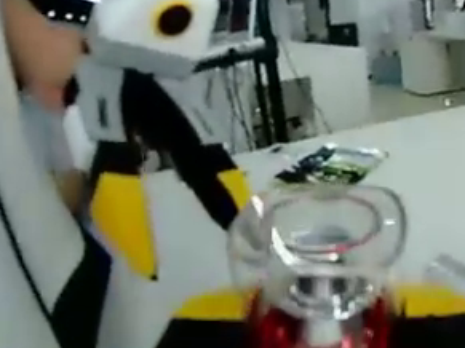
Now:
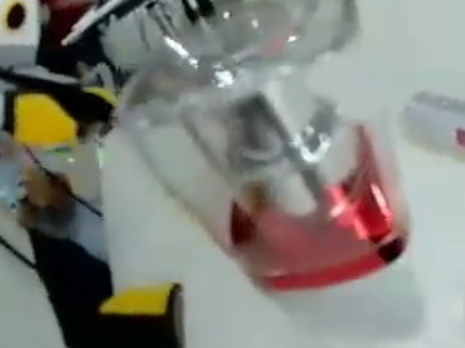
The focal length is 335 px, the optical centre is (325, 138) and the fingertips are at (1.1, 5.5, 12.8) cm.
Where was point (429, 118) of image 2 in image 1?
[445, 281]
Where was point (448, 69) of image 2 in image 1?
out of view
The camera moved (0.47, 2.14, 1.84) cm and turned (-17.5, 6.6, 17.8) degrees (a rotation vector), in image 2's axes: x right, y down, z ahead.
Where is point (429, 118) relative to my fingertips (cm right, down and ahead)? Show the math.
In image 1: (445, 281)
Lens distortion: too large to triangulate
Estimated depth: about 23.5 cm
Right of the camera: about 7.5 cm
Down from the camera: about -1.4 cm
From the fingertips = (right, down, depth) - fingertips = (7.5, -1.4, 23.5) - (1.1, 5.5, 12.8) = (6.4, -6.9, 10.7) cm
Between the fingers? no
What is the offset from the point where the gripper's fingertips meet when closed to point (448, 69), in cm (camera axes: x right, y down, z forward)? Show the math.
In image 1: out of view, so can't triangulate
Estimated depth: about 30.9 cm
Right of the camera: about 12.1 cm
Down from the camera: about -6.8 cm
From the fingertips = (right, down, depth) - fingertips = (12.1, -6.8, 30.9) - (1.1, 5.5, 12.8) = (11.0, -12.3, 18.1) cm
Between the fingers? no
